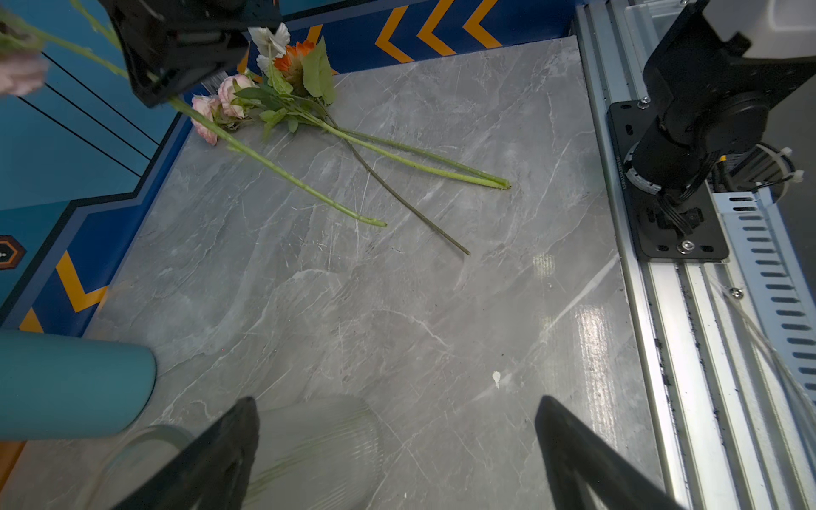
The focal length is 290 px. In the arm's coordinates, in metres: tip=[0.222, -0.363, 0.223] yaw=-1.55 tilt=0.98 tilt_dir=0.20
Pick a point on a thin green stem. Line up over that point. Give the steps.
Thin green stem: pixel (355, 133)
Where the gripper would land: (451, 412)
Gap right in the picture ≈ -0.115 m
Gap up in the picture ≈ 0.369 m
Picture right, in the arm's axes = (cos(yaw), sin(yaw)) = (cos(-1.55), sin(-1.55)) = (0.021, -1.000)
Picture up, in the arm's axes = (-sin(yaw), cos(yaw)) = (1.000, 0.021)
Move = gap right × picture right + gap up × picture up = -0.115 × (0.021, -1.000) + 0.369 × (1.000, 0.021) = (0.367, 0.123) m
Goal = tip + move = (0.222, -0.363) + (0.367, 0.123) = (0.589, -0.240) m
Distance to move = √(0.367² + 0.123²) = 0.387 m
Lined up to begin with (within 0.02 m)? 0.387 ≥ 0.02, so no
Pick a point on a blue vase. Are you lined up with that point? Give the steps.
Blue vase: pixel (75, 385)
Where the gripper would land: (451, 412)
Gap right in the picture ≈ -0.367 m
Gap up in the picture ≈ 0.026 m
Picture right, in the arm's axes = (cos(yaw), sin(yaw)) = (cos(-1.55), sin(-1.55)) = (0.021, -1.000)
Picture up, in the arm's axes = (-sin(yaw), cos(yaw)) = (1.000, 0.021)
Move = gap right × picture right + gap up × picture up = -0.367 × (0.021, -1.000) + 0.026 × (1.000, 0.021) = (0.018, 0.368) m
Goal = tip + move = (0.222, -0.363) + (0.018, 0.368) = (0.240, 0.005) m
Distance to move = √(0.018² + 0.368²) = 0.368 m
Lined up (within 0.02 m)? 0.368 ≥ 0.02, so no
